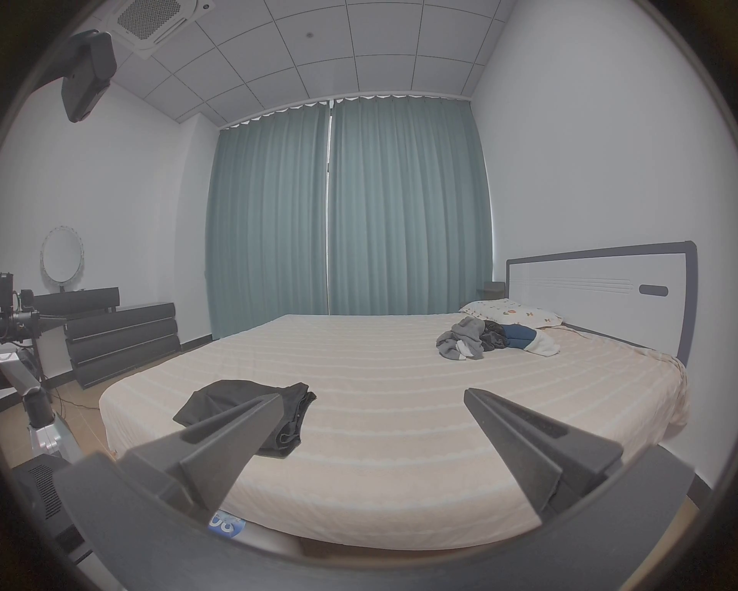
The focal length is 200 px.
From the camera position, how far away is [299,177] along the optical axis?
1880 mm

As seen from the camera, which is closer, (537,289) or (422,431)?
(422,431)

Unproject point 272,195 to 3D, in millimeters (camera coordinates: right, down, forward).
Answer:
(-1056, -1106, 1917)

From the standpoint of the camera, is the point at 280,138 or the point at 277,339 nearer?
the point at 277,339

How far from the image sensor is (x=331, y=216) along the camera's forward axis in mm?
1900

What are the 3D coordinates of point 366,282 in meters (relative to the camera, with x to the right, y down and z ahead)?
(-0.015, -0.132, 1.941)

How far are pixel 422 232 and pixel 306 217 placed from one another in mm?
1185

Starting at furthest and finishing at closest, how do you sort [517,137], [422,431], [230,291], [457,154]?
[230,291], [457,154], [517,137], [422,431]

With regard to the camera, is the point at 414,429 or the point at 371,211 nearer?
the point at 414,429

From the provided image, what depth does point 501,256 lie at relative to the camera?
169.4cm

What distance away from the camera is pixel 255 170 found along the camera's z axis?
74.84 inches

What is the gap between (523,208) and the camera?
129.6 centimetres

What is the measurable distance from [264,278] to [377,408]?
200.0cm

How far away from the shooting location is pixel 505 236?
1.60 m

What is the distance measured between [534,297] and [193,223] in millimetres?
3426

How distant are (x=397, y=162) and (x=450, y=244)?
39.38 inches

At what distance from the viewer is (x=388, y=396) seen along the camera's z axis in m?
0.49

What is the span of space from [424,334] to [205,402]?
3.226 ft

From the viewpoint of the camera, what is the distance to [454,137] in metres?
1.73

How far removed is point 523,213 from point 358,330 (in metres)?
1.60

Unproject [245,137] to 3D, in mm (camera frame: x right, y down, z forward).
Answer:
(-1575, -2025, 1865)

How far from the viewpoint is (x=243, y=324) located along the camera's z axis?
2.08 metres

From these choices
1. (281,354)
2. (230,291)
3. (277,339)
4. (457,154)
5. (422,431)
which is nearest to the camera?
(422,431)
